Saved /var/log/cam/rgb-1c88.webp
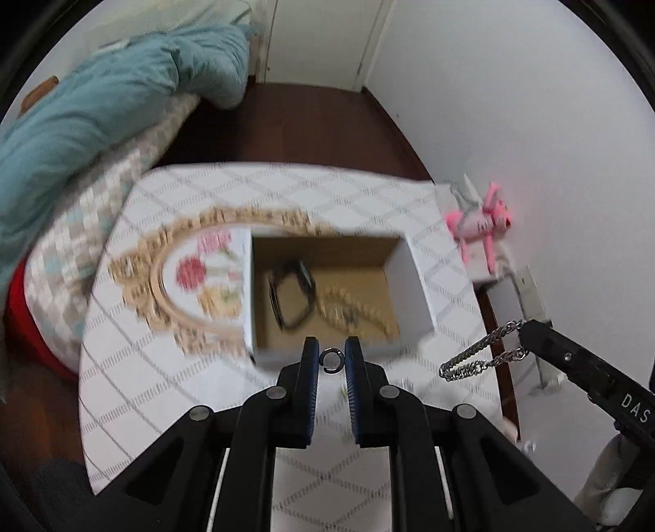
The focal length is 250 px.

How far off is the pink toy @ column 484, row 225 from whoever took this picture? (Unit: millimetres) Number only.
741
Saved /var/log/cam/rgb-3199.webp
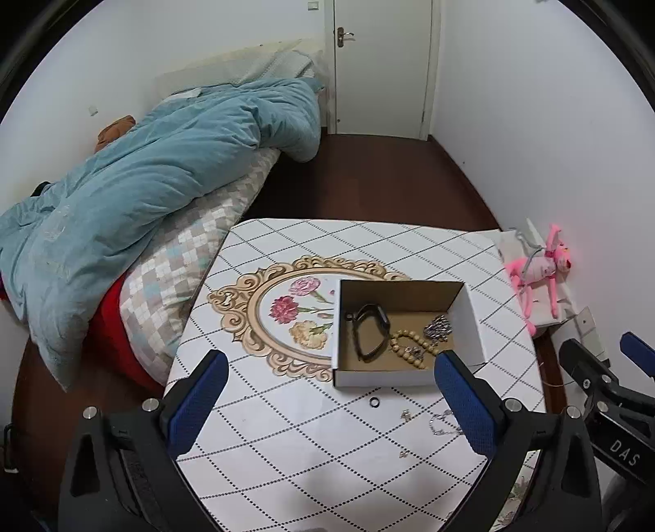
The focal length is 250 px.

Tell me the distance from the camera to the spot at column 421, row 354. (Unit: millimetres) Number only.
319
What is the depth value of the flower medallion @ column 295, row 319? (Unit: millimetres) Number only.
363
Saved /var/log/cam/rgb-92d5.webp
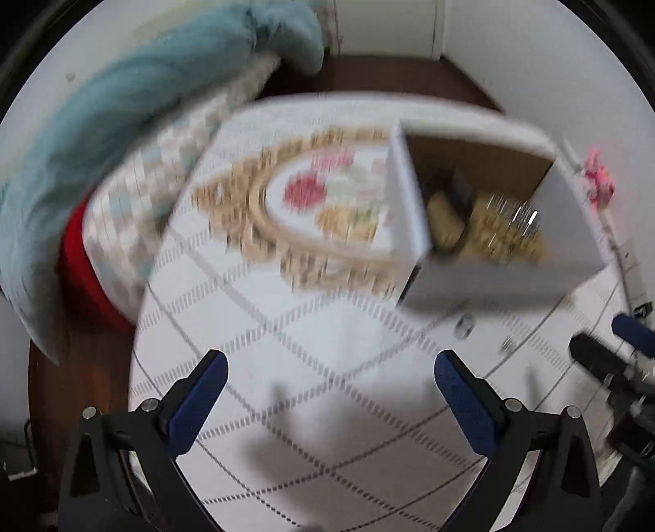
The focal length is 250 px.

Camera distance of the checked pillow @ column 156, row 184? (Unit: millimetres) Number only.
262
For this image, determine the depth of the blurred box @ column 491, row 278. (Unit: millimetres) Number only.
136
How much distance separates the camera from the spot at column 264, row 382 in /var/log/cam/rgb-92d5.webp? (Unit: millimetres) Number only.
177
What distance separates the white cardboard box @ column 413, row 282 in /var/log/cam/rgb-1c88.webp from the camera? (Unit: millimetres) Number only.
270
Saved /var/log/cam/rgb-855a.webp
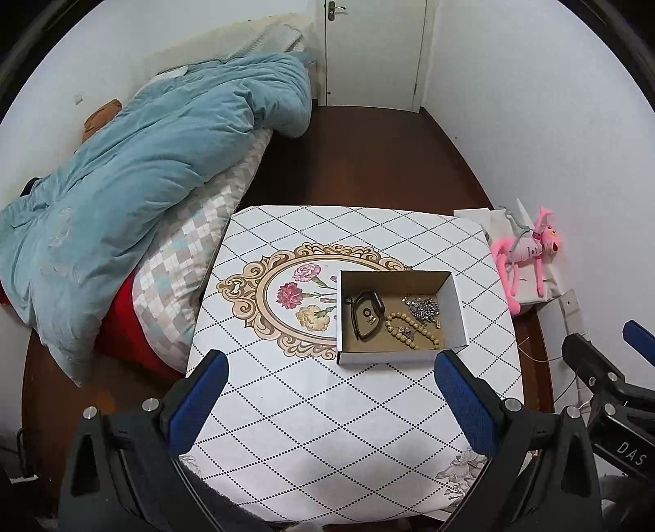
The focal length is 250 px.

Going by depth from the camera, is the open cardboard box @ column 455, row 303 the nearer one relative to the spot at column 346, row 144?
yes
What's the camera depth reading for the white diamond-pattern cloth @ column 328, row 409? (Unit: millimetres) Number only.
322
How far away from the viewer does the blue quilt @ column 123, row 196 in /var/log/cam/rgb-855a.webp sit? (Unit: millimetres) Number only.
325
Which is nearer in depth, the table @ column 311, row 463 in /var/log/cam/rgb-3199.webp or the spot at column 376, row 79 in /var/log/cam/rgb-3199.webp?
table @ column 311, row 463 in /var/log/cam/rgb-3199.webp
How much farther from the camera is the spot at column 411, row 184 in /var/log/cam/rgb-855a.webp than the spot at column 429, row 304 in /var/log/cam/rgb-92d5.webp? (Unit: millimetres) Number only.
1087
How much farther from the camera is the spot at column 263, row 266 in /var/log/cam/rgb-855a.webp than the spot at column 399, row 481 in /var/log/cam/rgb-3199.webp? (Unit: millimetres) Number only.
233
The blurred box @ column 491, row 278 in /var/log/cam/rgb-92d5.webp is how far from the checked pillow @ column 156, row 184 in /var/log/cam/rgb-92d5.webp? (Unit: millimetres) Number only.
382
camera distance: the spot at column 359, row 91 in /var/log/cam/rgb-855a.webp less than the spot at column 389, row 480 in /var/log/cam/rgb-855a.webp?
no
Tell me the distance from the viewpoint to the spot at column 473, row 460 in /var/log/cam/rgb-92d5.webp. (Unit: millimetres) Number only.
139
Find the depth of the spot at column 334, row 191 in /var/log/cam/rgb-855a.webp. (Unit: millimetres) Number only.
1227
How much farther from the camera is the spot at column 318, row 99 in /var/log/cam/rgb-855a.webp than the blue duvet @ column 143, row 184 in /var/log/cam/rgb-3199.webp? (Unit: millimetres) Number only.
1505
